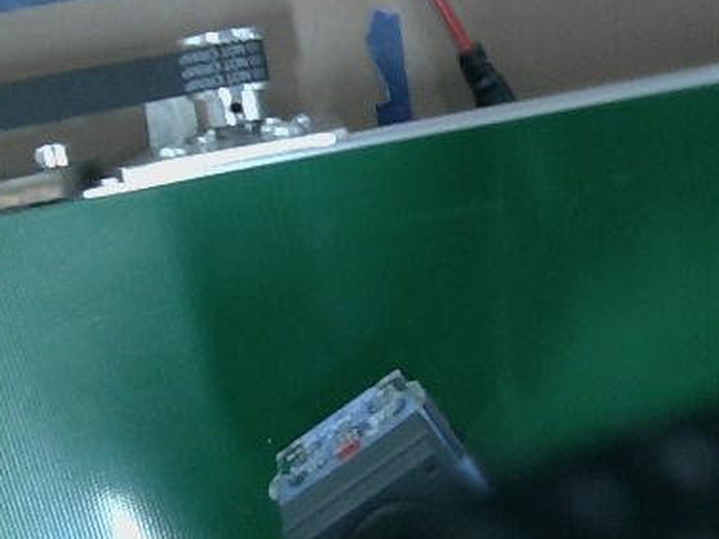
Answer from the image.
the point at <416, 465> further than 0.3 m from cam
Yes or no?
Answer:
No
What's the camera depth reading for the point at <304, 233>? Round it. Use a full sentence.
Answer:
Judging by eye, the point at <304, 233> is 0.19 m from the camera.
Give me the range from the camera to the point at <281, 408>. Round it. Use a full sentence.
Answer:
The camera sees the point at <281, 408> at a depth of 0.20 m.
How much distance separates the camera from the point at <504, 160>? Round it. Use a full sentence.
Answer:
The distance between the lens and the point at <504, 160> is 0.19 m.
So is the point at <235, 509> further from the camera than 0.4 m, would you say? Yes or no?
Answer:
No
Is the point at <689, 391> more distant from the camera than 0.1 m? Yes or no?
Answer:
Yes
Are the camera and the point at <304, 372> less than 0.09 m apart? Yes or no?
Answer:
No
